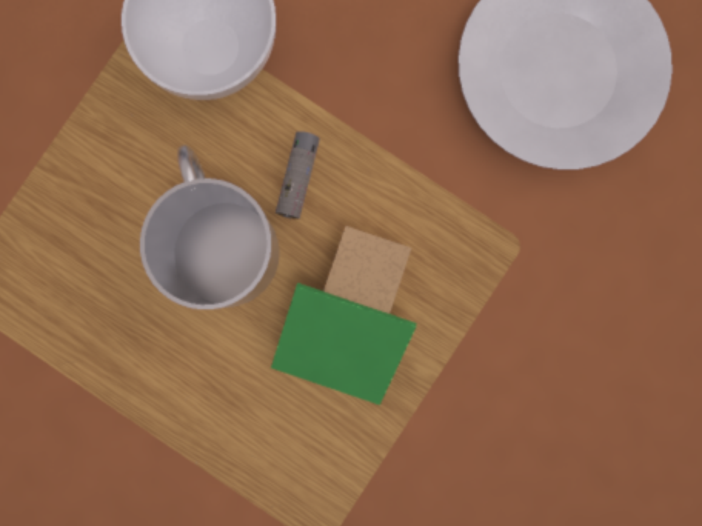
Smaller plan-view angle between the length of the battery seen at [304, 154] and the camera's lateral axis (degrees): 76
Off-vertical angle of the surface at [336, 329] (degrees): 58
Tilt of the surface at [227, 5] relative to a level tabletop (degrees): 36
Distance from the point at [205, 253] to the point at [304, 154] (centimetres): 11.6
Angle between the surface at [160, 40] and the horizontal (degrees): 40
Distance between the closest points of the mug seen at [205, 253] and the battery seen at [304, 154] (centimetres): 0.8
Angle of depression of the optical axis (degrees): 85
